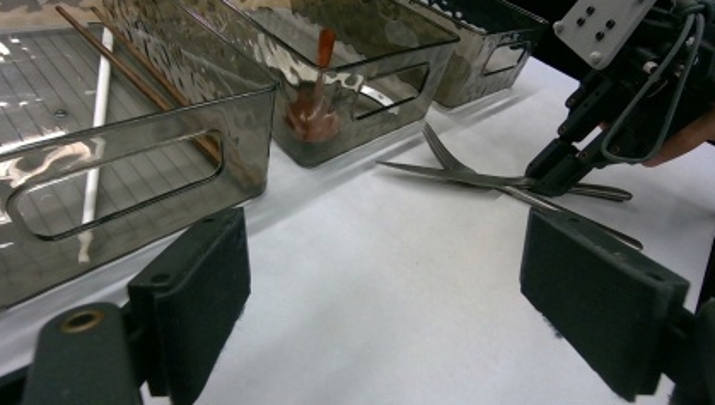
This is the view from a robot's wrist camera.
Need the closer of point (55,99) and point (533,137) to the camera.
Between point (533,137) and point (55,99), the nearer to the camera turns out to be point (55,99).
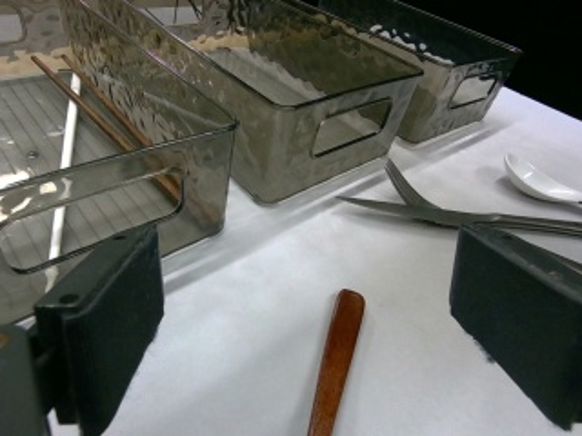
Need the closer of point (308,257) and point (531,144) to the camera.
Between point (531,144) and point (308,257), the nearer to the camera turns out to be point (308,257).
